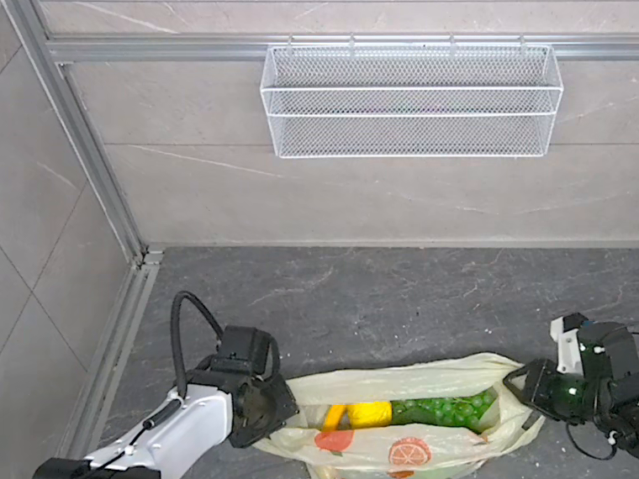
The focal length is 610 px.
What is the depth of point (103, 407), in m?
1.023
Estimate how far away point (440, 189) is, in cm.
116.8
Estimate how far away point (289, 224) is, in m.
1.235
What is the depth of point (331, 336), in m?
1.093
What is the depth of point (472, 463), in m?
0.876
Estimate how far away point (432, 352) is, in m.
1.077
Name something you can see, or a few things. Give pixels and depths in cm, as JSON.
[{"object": "white wire mesh basket", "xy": [456, 107], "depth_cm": 90.2}]
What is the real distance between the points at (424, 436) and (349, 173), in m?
0.540
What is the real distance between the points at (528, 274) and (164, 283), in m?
0.705
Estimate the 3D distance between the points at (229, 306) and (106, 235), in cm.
29.3
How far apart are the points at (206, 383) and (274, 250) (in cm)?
60.0
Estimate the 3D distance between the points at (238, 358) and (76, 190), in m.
0.558
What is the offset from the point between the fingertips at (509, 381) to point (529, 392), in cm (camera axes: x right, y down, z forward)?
0.7, -0.1, -10.5
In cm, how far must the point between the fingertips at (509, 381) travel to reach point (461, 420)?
10.6
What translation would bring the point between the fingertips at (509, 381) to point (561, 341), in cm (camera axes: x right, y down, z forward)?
6.0, -6.4, -6.1
